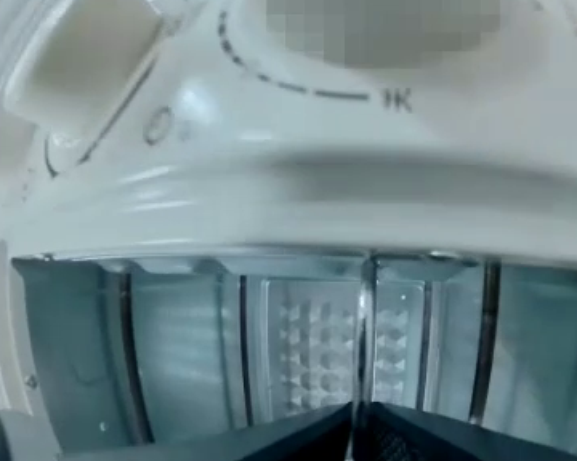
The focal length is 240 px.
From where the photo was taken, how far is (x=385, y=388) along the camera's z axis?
0.226m

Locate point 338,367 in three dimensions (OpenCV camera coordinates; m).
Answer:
(0.051, 0.158, 0.247)

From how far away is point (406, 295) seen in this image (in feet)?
0.764

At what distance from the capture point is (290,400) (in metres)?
0.262

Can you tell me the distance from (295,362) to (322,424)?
21.4 centimetres

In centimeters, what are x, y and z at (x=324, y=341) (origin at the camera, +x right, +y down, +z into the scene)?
(3.7, 12.7, 25.8)

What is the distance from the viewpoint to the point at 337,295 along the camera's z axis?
26.0cm

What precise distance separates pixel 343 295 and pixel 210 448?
219 millimetres

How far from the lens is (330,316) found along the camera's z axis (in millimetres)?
260

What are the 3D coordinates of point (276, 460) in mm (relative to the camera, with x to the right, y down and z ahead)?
(-9, 64, 52)

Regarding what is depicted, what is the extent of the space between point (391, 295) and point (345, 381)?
0.390ft

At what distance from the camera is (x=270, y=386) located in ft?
0.895

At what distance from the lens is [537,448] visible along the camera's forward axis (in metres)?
0.026

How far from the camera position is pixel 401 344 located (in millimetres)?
229

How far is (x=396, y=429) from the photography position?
0.198ft
